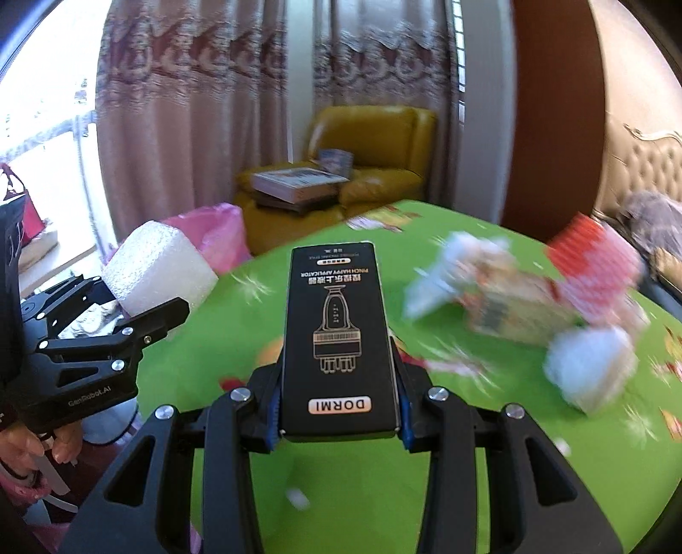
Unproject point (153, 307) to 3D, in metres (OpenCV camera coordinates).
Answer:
(-0.107, 0.015, 0.122)

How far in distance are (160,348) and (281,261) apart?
19.2 centimetres

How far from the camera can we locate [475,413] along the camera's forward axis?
0.227 ft

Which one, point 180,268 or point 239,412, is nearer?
point 239,412

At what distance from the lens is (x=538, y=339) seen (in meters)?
0.188

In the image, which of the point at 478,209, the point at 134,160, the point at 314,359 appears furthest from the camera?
the point at 478,209

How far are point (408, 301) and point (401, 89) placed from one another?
69.62 inches

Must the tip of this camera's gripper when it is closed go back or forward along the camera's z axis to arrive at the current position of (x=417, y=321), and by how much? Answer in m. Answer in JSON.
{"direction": "forward", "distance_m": 0.110}

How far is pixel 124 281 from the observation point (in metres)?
0.118

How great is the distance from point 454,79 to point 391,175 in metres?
0.877

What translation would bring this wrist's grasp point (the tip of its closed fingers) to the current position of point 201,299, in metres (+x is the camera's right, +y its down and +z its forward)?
(-0.089, -0.025, 0.021)

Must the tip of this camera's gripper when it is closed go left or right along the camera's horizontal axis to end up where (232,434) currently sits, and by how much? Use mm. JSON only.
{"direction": "left", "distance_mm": 30}

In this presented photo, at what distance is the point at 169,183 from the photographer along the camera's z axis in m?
1.011

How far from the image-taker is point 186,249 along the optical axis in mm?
134

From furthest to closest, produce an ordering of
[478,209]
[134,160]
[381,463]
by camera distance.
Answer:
[478,209] → [134,160] → [381,463]

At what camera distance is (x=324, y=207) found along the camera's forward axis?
1203 mm

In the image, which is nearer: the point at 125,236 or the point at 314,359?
the point at 314,359

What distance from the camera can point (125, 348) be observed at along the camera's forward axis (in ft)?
0.322

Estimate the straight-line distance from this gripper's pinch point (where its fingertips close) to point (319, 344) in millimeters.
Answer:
40

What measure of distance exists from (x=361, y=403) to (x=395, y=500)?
96mm

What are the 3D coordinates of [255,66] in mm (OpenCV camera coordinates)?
(-504, -1266, 1112)

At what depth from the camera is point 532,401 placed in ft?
0.494

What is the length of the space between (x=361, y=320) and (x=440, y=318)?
0.171m

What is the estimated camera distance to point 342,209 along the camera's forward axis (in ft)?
3.523

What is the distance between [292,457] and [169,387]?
12.2 cm

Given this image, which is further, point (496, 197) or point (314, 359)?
point (496, 197)

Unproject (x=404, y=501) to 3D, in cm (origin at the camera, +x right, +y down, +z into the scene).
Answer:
(3.7, 12.8, 10.9)
